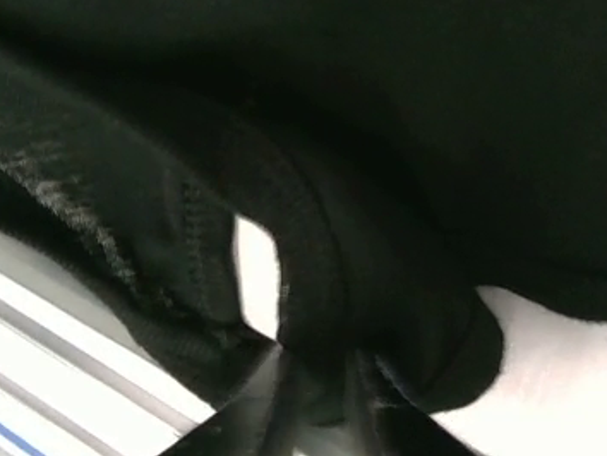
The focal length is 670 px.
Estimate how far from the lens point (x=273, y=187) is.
approx. 12.6 cm
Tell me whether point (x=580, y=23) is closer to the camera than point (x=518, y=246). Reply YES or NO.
YES
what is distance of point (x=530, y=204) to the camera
approx. 12.3 cm
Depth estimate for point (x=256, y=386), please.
approx. 11.3 cm
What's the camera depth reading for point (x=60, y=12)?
approx. 11.4 cm
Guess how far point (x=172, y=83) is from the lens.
approx. 12.5 cm
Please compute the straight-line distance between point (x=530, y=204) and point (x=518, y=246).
approx. 1.1 cm
